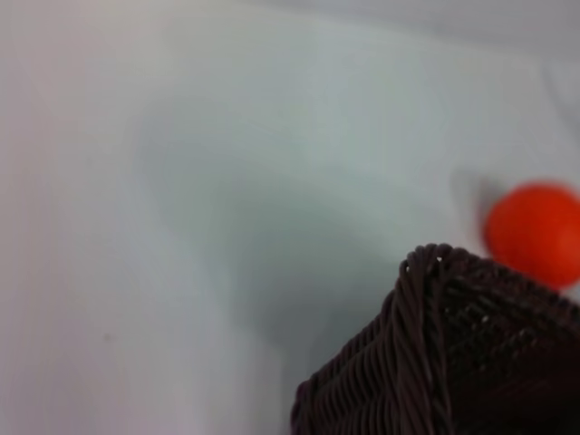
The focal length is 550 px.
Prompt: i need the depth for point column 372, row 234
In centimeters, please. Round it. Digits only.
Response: 38

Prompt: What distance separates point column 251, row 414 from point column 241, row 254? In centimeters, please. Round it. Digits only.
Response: 9

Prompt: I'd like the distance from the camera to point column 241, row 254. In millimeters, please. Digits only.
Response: 320

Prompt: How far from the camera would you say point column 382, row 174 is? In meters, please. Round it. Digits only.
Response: 0.41

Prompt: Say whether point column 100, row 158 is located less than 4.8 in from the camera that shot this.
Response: no

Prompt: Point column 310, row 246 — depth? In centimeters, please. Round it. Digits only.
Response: 35

